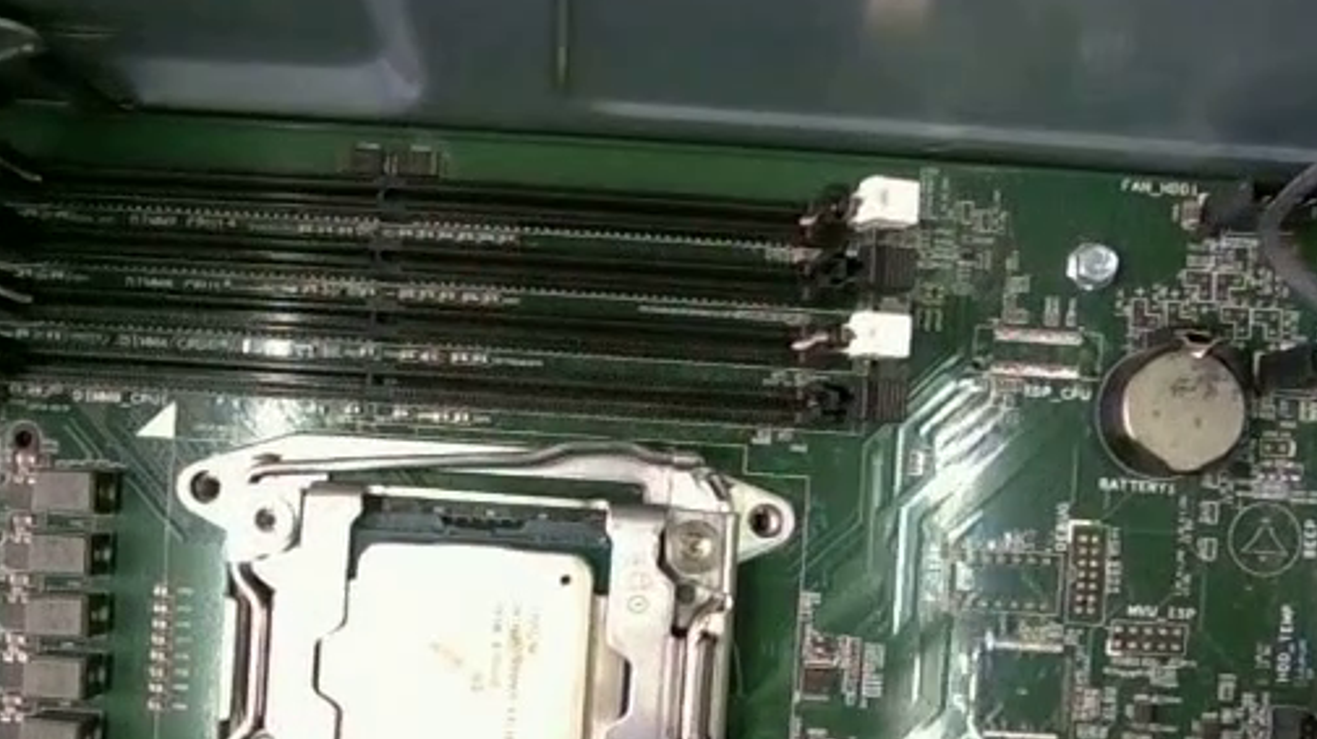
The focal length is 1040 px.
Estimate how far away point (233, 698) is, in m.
0.170
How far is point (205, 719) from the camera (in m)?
0.175
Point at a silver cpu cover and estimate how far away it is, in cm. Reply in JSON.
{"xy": [482, 630], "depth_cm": 16.7}
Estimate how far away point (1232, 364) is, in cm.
16.7
